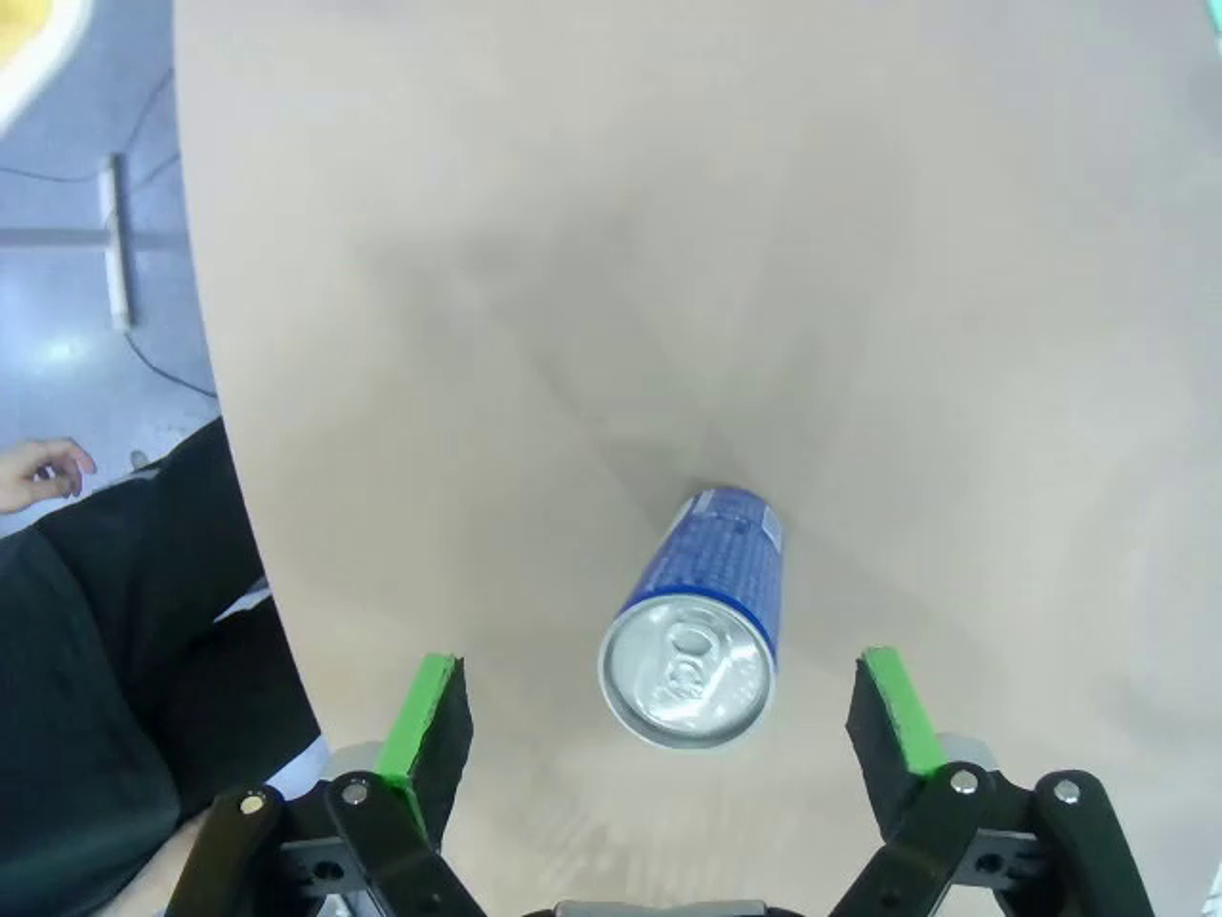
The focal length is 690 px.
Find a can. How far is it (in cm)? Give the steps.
Position in the image: (690, 644)
Opposite edges: (639, 581), (775, 662)
Apparent size = sqrt((775 - 639)^2 + (662 - 581)^2) = 158 px
Actual size: about 4.7 cm
Depth = focal length * actual size / apparent size = 690 * 4.7 / 158 = 20.5 cm
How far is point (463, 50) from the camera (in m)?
0.296
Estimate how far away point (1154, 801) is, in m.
0.281
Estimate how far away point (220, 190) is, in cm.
34.9
